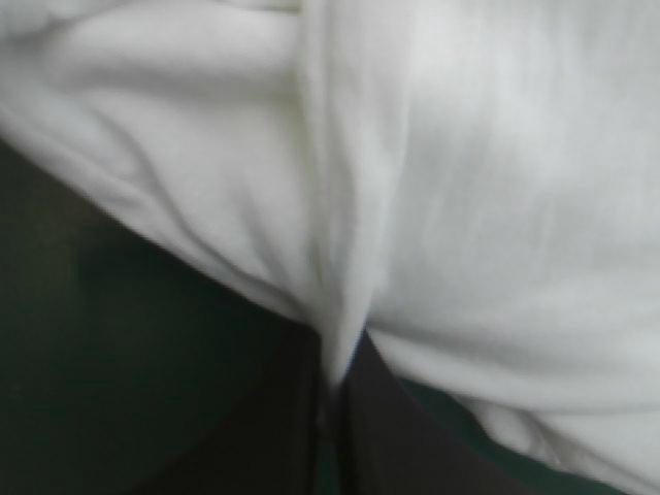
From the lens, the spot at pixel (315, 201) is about 9.7 cm away.
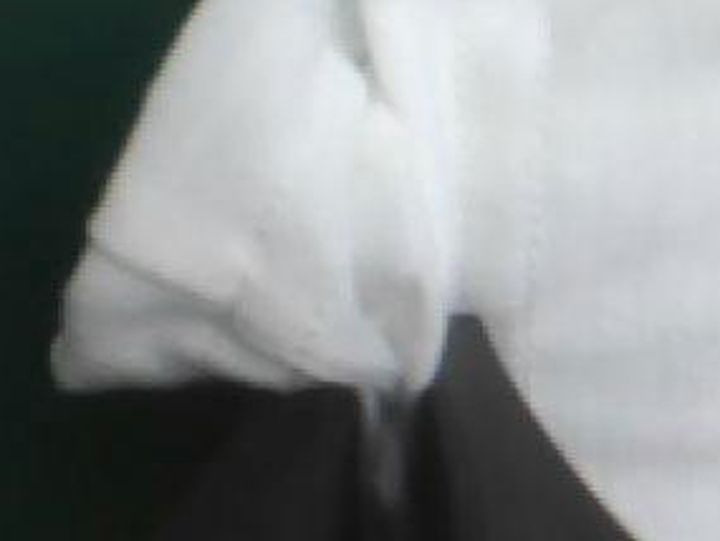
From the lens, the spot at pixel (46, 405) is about 12.0 cm away.
